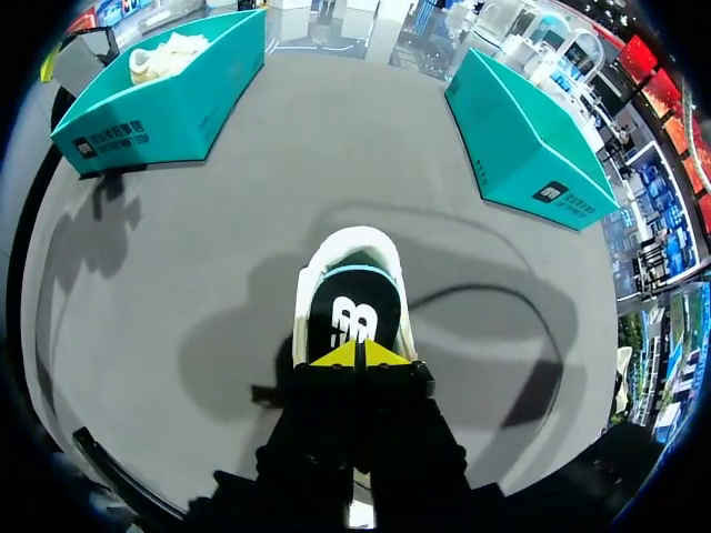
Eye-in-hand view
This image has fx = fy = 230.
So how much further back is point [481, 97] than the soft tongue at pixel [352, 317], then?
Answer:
About 15.1 cm.
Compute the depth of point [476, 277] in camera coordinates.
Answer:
About 27.8 cm.
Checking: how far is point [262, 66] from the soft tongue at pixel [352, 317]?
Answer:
About 52.0 cm.
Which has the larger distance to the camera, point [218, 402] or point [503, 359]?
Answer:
Point [503, 359].
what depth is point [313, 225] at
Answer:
About 25.4 cm.
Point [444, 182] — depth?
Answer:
About 31.7 cm.
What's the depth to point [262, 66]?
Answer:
About 34.1 cm.
